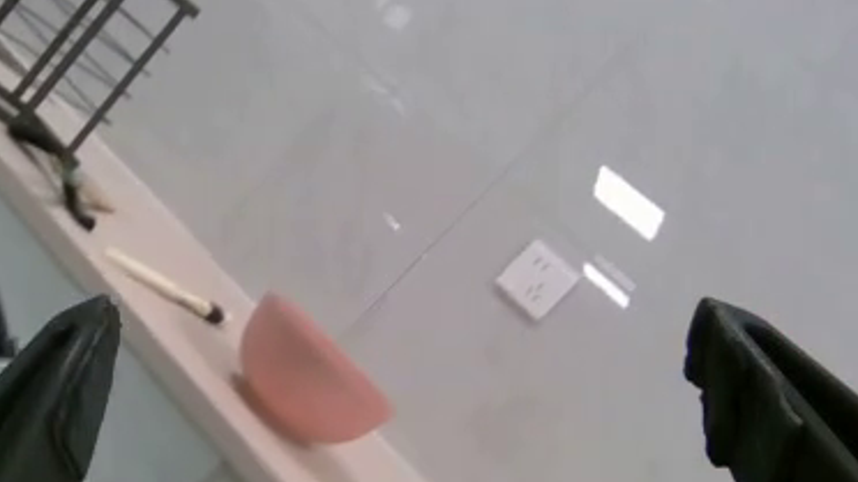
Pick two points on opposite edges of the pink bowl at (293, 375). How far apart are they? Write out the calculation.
True size ≈ 11.8 cm
Edges: (246, 328), (356, 438)
Size in the image = sqrt((356 - 246)^2 + (438 - 328)^2) = 156 px
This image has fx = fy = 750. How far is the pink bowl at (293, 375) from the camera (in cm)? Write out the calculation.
Depth = focal length * true size / size in the image = 750 * 11.8 / 156 = 56.7 cm
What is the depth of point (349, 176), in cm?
117.4
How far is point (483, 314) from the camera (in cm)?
106.9
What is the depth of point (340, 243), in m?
1.155
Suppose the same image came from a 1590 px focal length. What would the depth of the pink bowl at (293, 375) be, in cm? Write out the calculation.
Depth = focal length * true size / size in the image = 1590 * 11.8 / 156 = 120.3 cm
